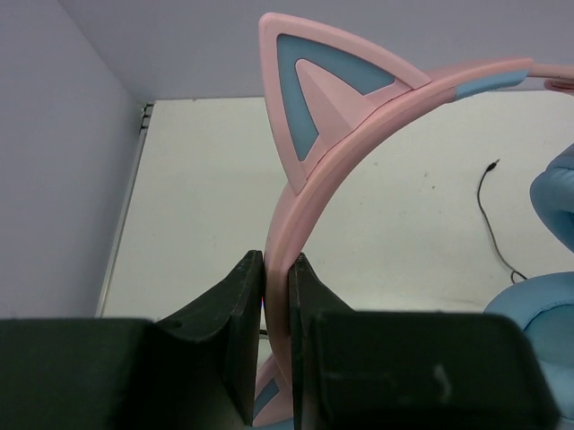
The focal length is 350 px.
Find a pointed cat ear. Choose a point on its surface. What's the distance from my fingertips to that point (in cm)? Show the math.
Where the fingertips would meet: pixel (275, 258), depth ~ 14.9 cm
Pointed cat ear: pixel (327, 78), depth ~ 10.8 cm
Forward = object depth - fingertip depth = 10.8 - 14.9 = -4.1 cm
Right of the fingertips ~ 1.8 cm
Down from the fingertips ~ -6.0 cm
Distance = sqrt(forward**2 + right**2 + down**2) = sqrt((-4.1)**2 + 1.8**2 + (-6.0)**2) = 7.5 cm
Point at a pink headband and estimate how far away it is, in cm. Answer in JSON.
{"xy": [353, 118], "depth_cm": 11.0}
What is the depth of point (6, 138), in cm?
46.0
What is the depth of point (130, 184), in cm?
70.3
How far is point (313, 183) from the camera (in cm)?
11.5
